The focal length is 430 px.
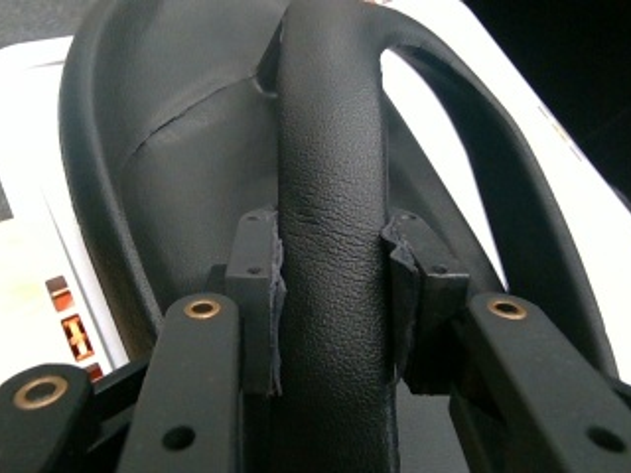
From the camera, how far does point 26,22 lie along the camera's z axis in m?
1.05

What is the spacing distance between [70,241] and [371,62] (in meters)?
0.09

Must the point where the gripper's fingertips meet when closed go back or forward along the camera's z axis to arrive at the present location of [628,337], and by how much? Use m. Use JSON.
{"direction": "forward", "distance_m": 0.073}

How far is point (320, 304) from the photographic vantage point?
91 mm

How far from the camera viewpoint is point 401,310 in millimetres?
87

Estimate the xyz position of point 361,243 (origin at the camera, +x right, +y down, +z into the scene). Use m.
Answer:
(0.010, 0.002, 0.095)

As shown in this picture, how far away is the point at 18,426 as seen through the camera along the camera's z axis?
0.05 meters

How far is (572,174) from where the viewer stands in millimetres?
215

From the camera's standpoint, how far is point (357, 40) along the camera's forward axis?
116 mm

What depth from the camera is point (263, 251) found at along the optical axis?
0.280 ft

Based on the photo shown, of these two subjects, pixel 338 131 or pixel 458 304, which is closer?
pixel 458 304

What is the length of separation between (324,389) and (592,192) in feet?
0.63

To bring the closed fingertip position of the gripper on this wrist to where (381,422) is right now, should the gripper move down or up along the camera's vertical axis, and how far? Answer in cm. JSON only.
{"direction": "down", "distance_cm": 3.1}

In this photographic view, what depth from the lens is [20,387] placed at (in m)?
0.06

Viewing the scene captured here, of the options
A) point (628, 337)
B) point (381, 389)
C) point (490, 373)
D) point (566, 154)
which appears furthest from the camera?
point (566, 154)

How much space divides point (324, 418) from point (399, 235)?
0.137 ft

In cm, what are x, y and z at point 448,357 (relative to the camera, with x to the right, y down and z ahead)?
(2.5, 2.3, 8.3)

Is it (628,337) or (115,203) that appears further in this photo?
(628,337)

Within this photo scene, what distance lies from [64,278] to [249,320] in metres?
0.07

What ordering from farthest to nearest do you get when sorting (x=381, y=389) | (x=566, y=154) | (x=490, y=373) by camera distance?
1. (x=566, y=154)
2. (x=381, y=389)
3. (x=490, y=373)

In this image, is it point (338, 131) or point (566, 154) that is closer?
point (338, 131)

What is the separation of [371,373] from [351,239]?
0.093ft

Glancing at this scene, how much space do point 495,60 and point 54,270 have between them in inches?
8.91

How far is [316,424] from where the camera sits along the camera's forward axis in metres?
0.09

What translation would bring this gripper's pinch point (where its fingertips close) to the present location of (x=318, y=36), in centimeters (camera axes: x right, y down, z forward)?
(-0.1, -6.0, 0.1)

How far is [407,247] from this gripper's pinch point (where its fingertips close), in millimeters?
28

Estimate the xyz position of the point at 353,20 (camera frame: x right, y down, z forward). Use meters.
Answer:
(0.011, -0.060, 0.120)
